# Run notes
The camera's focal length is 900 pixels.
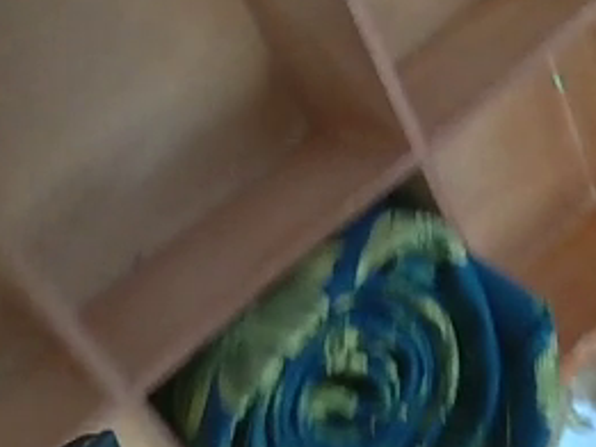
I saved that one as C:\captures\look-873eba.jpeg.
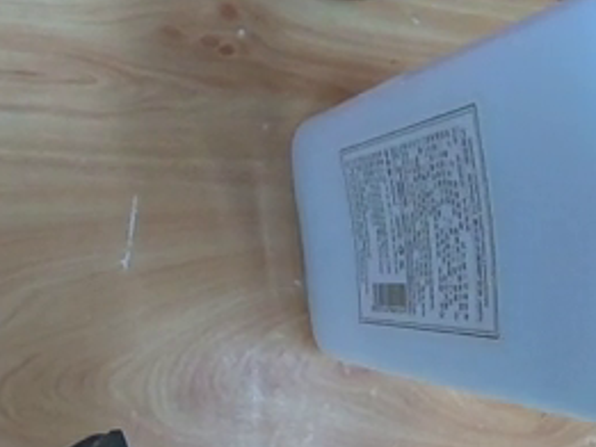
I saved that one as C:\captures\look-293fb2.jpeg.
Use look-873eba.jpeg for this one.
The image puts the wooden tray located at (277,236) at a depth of 19.6 cm.
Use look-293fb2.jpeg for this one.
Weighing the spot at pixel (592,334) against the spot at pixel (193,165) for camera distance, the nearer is the spot at pixel (592,334).
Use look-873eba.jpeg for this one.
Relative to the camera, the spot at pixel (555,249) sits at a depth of 29.3 cm.
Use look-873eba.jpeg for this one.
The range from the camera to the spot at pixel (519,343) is 20.7 cm.
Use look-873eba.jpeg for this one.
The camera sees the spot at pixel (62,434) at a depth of 17.7 cm.
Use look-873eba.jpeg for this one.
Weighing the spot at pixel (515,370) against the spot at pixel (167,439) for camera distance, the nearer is the spot at pixel (167,439).
